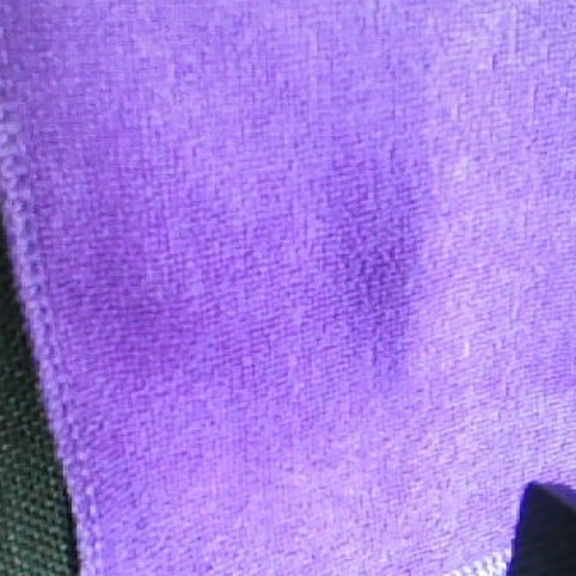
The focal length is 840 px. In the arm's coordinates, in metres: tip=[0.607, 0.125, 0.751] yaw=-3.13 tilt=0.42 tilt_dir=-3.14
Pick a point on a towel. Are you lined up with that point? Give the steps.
Towel: at (367, 225)
Spot straight below the gripper: (130, 486)
Gap right in the picture ≈ 0.042 m
Gap up in the picture ≈ 0.039 m
Picture right, in the arm's axes = (cos(yaw), sin(yaw)) = (cos(-3.13), sin(-3.13)) = (-1.000, -0.012)
Picture up, in the arm's axes = (-sin(yaw), cos(yaw)) = (0.012, -1.000)
Move = gap right × picture right + gap up × picture up = 0.042 × (-1.000, -0.012) + 0.039 × (0.012, -1.000) = (-0.042, -0.040) m
Target = tip + move = (0.607, 0.125) + (-0.042, -0.040) = (0.565, 0.085) m
Length of the move = √((-0.042)² + (-0.040)²) = 0.058 m
Lined up (within 0.02 m)? 0.058 ≥ 0.02, so no
